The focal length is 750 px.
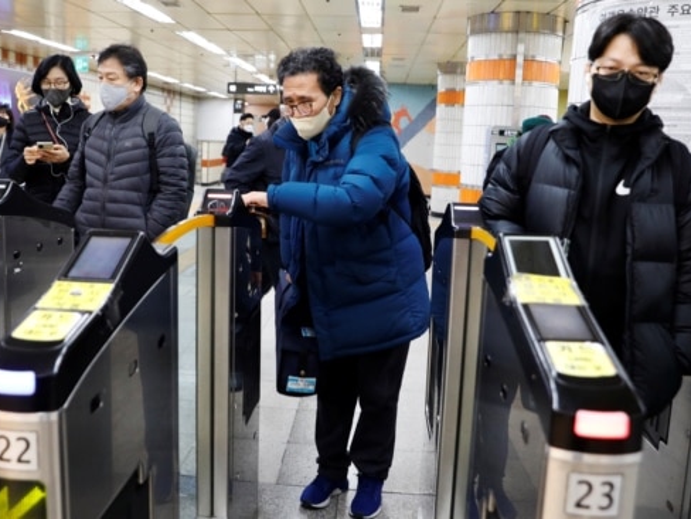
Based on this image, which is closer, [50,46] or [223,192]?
[223,192]

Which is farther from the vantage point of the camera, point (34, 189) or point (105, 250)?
point (34, 189)

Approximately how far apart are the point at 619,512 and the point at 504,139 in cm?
792

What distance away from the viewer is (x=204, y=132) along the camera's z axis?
29.2 metres

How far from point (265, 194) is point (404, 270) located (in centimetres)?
46

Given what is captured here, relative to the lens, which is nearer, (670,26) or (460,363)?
(460,363)

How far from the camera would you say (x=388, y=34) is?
35.9 feet

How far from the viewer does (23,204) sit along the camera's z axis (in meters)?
2.44

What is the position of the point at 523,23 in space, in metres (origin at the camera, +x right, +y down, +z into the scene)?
(2.01, -2.67, 8.51)

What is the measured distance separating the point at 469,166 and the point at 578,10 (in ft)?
20.0

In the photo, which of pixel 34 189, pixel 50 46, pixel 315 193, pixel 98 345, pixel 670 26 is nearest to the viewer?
pixel 98 345

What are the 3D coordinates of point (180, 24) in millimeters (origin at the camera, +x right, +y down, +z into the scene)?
(-2310, -3283, 10548)

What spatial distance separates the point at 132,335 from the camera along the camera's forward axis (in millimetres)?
1497

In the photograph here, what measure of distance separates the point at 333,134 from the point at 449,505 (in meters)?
1.11

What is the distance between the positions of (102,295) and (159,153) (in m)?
1.57

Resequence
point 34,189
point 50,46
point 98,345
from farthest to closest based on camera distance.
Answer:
point 50,46
point 34,189
point 98,345

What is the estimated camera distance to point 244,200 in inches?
83.9

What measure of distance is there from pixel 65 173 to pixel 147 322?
6.90 ft

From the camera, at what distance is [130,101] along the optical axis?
9.35ft

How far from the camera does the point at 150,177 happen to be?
9.38ft

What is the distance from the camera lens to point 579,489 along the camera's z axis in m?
1.06

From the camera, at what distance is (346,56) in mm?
13766

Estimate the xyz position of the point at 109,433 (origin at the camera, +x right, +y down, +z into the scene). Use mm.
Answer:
(-446, 328, 1425)
